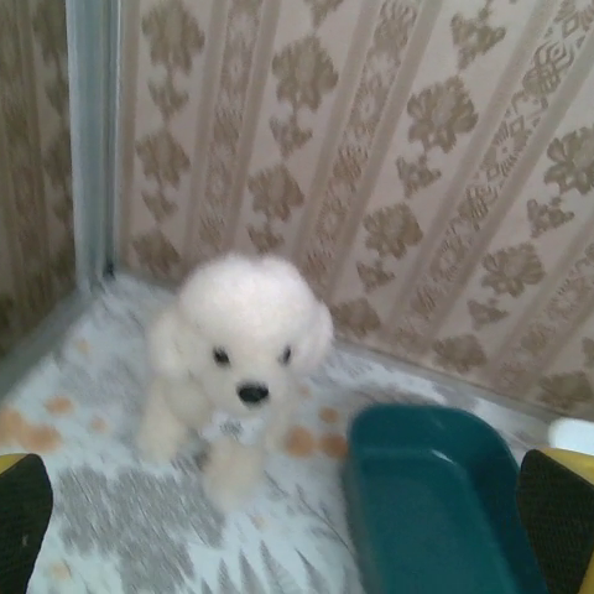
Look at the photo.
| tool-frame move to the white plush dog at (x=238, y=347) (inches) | left: 1.0, down: 4.1, forward: 8.4 |
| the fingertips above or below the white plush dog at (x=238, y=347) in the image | below |
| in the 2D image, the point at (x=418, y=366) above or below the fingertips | above |
